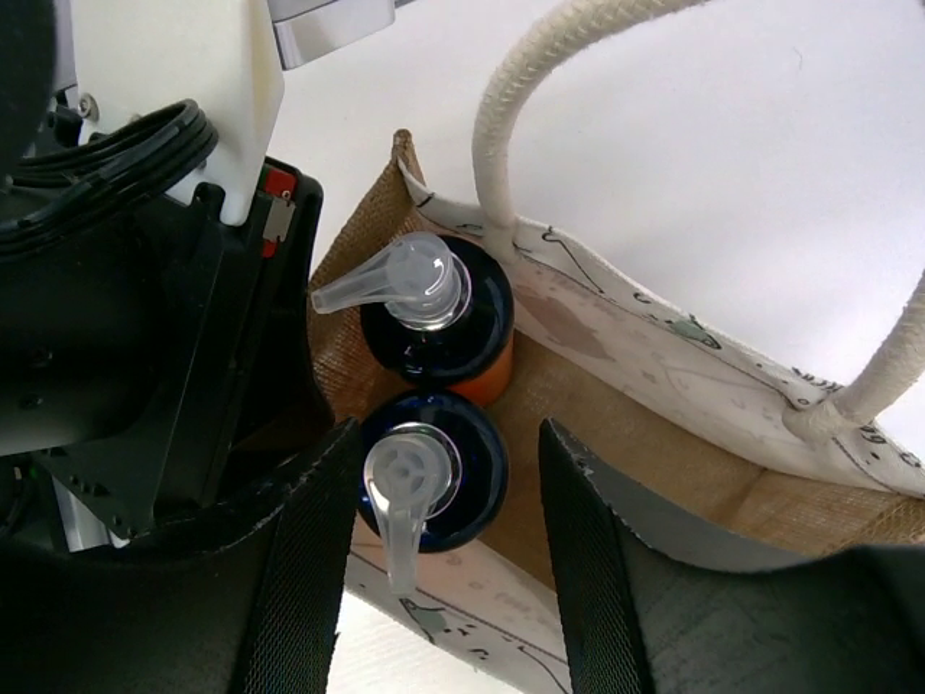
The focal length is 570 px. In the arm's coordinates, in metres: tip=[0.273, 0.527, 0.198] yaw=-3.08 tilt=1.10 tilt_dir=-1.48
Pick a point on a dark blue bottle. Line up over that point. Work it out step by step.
Dark blue bottle: at (435, 470)
Where the gripper would land: (453, 434)
Offset right in the image: about -0.005 m
Offset up in the image: about -0.011 m
Image right, in the arm's axes = (cos(yaw), sin(yaw)) = (cos(-3.08), sin(-3.08)) = (-0.998, -0.062)
Image up, in the arm's axes = (-sin(yaw), cos(yaw)) = (0.062, -0.998)
Move = offset right * image right + offset up * image up = -0.005 * (-0.998, -0.062) + (-0.011) * (0.062, -0.998) = (0.004, 0.011) m
New position = tip + move = (0.273, 0.527) + (0.004, 0.011) = (0.277, 0.538) m
Distance to move = sqrt(0.004^2 + 0.011^2) = 0.012 m
Already lined up (within 0.02 m)? 0.012 < 0.02, so yes
